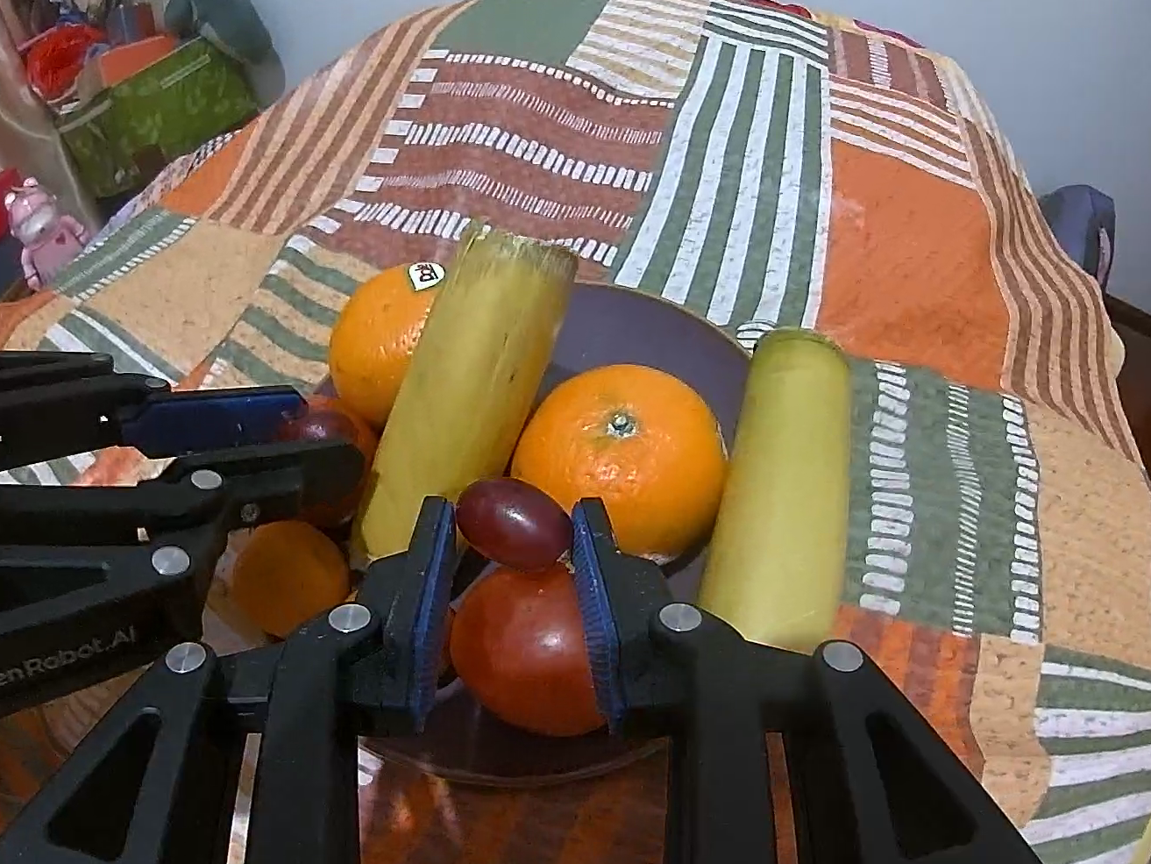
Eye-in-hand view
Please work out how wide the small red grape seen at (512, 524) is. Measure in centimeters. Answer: 1.8 centimeters
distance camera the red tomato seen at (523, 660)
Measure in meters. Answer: 0.110 meters
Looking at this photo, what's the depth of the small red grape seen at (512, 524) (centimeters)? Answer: 11.0 centimeters
